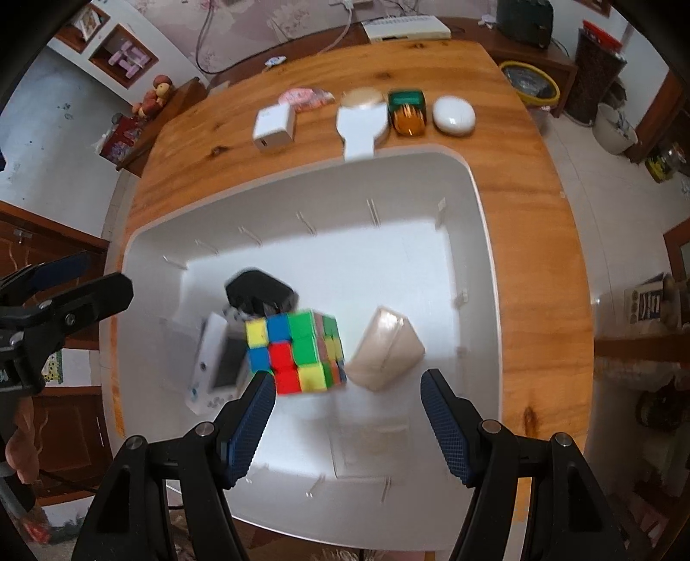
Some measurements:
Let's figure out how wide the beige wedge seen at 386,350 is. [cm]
approximately 4.1 centimetres
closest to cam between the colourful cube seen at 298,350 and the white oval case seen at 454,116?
the colourful cube
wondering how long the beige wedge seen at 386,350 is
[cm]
approximately 5.8 centimetres
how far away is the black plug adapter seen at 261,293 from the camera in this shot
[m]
approximately 0.207 metres
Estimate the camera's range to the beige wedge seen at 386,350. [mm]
approximately 183 millimetres
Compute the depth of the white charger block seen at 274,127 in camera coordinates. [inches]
approximately 9.6 inches
